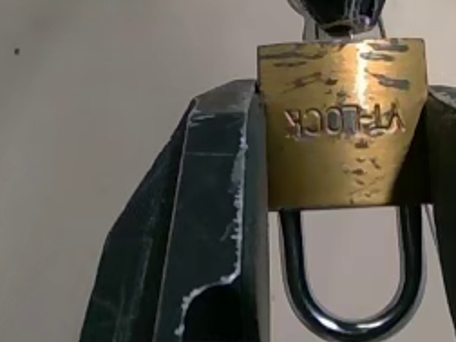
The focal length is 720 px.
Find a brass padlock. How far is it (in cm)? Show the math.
Pixel: (341, 100)
Edges: (340, 42), (348, 207)
Size in the image = √((348 - 340)² + (207 - 42)²) = 165 px
Actual size ≈ 2.3 cm
Depth = focal length × actual size / size in the image = 720 × 2.3 / 165 = 10.0 cm
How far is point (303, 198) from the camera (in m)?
0.10
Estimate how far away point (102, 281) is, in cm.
6.5
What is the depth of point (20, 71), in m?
0.22
